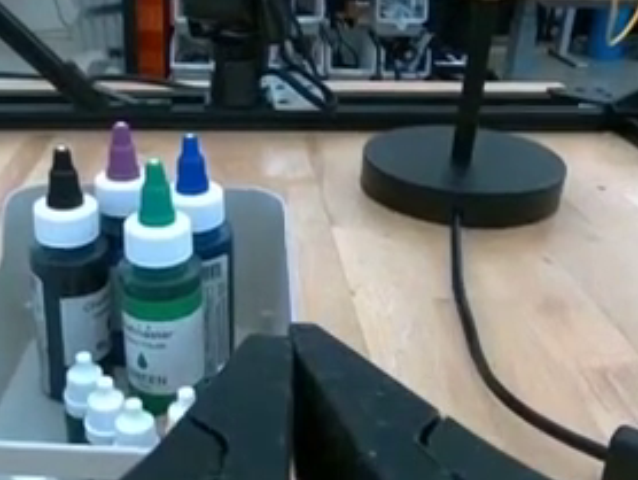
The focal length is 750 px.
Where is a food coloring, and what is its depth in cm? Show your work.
Location: (131, 276)
Endpoints: (149, 162), (171, 395)
Apparent size = sqrt((171 - 149)^2 + (395 - 162)^2) = 234 px
Physical size ≈ 9.9 cm
Depth = focal length * physical size / apparent size = 750 * 9.9 / 234 = 31.7 cm
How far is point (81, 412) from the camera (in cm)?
29.6
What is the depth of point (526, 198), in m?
0.52
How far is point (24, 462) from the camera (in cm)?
21.0
